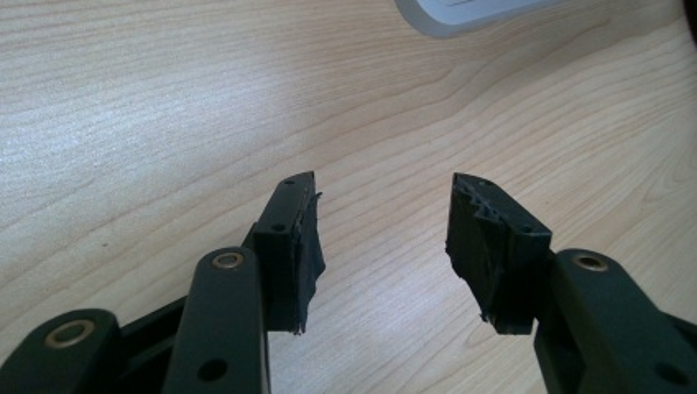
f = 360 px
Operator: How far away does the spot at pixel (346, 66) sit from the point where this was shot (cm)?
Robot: 15.4
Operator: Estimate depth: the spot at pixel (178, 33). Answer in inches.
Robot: 4.9
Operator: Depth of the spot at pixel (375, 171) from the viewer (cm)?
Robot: 15.8
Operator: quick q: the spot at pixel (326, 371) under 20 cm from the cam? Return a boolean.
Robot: True
